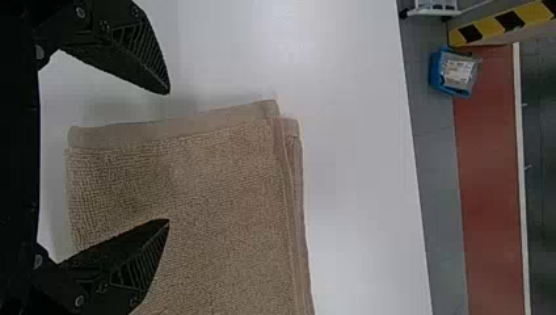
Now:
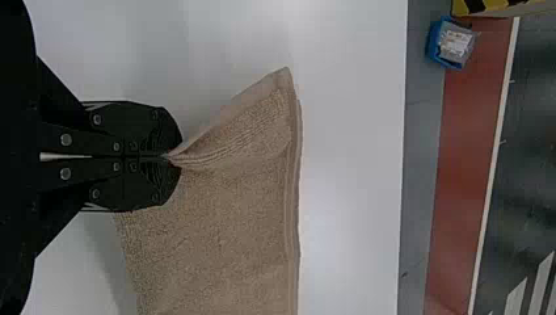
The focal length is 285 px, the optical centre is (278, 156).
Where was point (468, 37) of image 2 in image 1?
[470, 64]
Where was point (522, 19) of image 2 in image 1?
[521, 44]
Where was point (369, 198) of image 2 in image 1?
[382, 237]
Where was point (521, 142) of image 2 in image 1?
[548, 165]
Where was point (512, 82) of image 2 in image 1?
[524, 105]
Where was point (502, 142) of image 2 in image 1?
[527, 167]
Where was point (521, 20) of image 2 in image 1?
[520, 45]
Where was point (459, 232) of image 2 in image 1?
[498, 270]
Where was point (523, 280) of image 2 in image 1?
out of view
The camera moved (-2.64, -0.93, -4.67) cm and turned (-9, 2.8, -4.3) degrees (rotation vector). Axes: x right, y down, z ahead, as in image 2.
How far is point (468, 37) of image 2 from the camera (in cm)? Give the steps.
In image 1: (470, 64)
Lens distortion: small
Corrected for the turn = (470, 64) rotated by (9, -2.8, 4.3) degrees = (469, 31)
Parallax in y = 31 − 37 = -6 px, too small to triangulate
Depth by eye ≈ 157.2 cm
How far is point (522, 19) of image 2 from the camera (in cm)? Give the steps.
In image 1: (521, 44)
Lens distortion: small
Corrected for the turn = (521, 44) rotated by (9, -2.8, 4.3) degrees = (523, 14)
Parallax in y = 14 − 19 = -5 px, too small to triangulate
Depth by eye ≈ 219.2 cm
